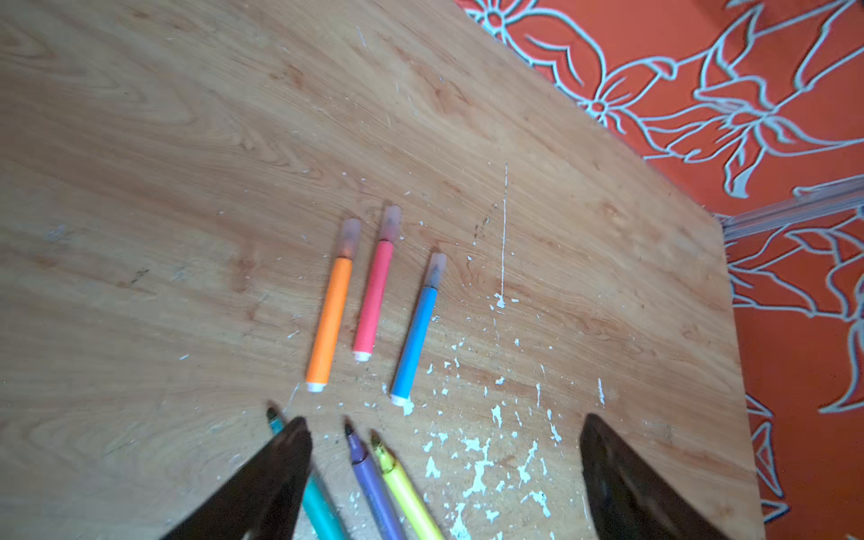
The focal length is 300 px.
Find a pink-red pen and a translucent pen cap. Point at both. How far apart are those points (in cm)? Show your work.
Pink-red pen: pixel (374, 299), depth ≈ 26.2 cm
Translucent pen cap: pixel (350, 239), depth ≈ 26.7 cm
Difference in the image plane ≈ 5.4 cm
Depth difference = 26.7 − 26.2 = 0.5 cm
Straight-line distance = √(difference in the image plane² + depth difference²) = √(5.4² + 0.5²) = 5.4 cm
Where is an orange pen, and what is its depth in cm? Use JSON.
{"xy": [332, 322], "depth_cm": 24.2}
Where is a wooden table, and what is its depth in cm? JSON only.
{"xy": [140, 187], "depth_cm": 21.6}
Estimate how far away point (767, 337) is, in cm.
59.9
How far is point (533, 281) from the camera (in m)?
0.368
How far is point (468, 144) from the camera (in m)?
0.374
